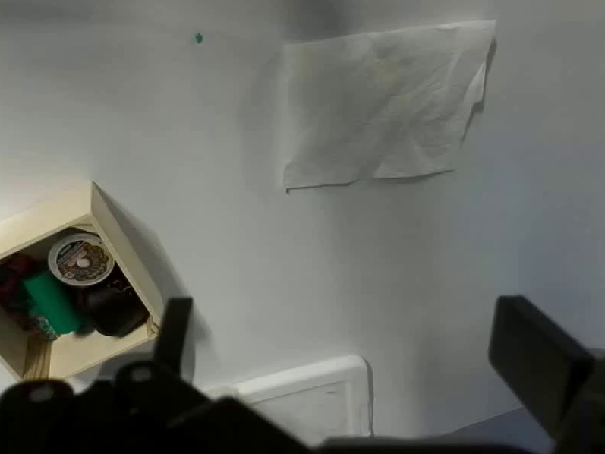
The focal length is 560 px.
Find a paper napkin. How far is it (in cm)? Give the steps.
Pixel: (383, 105)
Opposite edges: (279, 117), (484, 94)
Apparent size = √((484 − 279)² + (117 − 94)²) = 206 px
Physical size ≈ 18.9 cm
Distance from the camera = focal length × physical size ÷ apparent size = 560 × 18.9 ÷ 206 = 51.4 cm
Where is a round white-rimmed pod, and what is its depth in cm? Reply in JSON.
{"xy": [81, 260], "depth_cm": 43.9}
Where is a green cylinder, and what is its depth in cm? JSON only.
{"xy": [51, 303], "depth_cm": 46.8}
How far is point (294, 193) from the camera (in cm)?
51.1
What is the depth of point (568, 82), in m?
0.514
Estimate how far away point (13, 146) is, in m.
0.434
